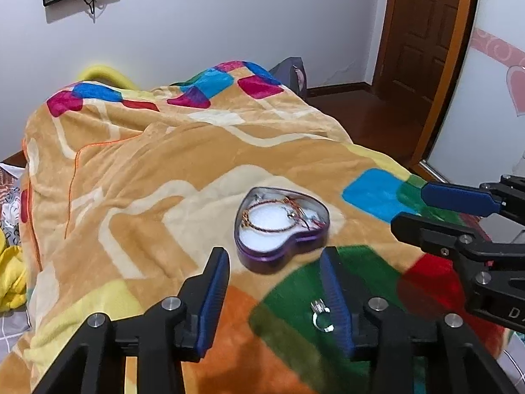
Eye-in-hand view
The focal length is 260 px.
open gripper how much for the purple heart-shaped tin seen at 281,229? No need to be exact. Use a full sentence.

The real width of the purple heart-shaped tin seen at 281,229 is roughly 10 centimeters.

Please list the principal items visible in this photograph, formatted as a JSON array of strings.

["multicoloured blanket", "purple heart-shaped container", "jewellery", "black gripper fingers", "brown door", "yellow fabric", "pale wall"]

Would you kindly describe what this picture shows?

The picture shows black gripper fingers above a colourful blanket, on which rest a purple heart-shaped container holding jewellery and a small silver-coloured item, with a brown door in the background.

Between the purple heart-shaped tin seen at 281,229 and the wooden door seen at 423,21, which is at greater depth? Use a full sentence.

As for the purple heart-shaped tin seen at 281,229 and the wooden door seen at 423,21, the farther away is the wooden door.

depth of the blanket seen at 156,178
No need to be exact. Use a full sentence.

The camera is separated from the blanket seen at 156,178 by 33 centimeters.

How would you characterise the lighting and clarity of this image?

The scene is adequately lit and reasonably clear.

